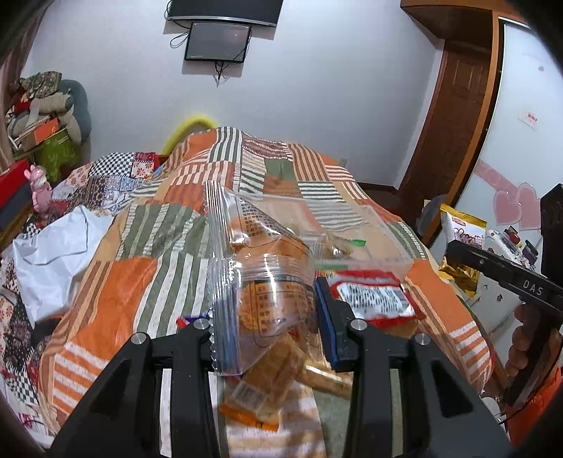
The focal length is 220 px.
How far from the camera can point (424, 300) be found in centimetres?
29.0

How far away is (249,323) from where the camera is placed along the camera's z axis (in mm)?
73

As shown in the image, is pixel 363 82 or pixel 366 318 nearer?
pixel 366 318

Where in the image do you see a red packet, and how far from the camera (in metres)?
(373, 297), 0.187 metres

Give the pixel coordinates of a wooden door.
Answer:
(451, 116)

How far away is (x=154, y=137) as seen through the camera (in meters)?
1.265

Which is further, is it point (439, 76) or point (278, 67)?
point (439, 76)

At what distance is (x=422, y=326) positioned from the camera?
0.243 m

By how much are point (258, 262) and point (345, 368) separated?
0.171 ft

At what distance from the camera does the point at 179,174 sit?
555 millimetres

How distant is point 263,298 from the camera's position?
0.077 m

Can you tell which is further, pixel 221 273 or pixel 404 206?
pixel 404 206

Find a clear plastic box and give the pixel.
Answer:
[370,240]

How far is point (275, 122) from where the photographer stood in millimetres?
1499

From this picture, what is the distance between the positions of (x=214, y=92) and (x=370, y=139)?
143.8 cm

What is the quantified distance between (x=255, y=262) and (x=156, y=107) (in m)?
1.591

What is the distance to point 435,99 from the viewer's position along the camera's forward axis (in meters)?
1.498

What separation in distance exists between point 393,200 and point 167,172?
221.5 cm

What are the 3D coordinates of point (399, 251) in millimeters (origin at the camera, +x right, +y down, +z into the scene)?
(234, 44, 385)

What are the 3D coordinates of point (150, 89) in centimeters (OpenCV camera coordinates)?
(-88.3, -93.5, 103.6)
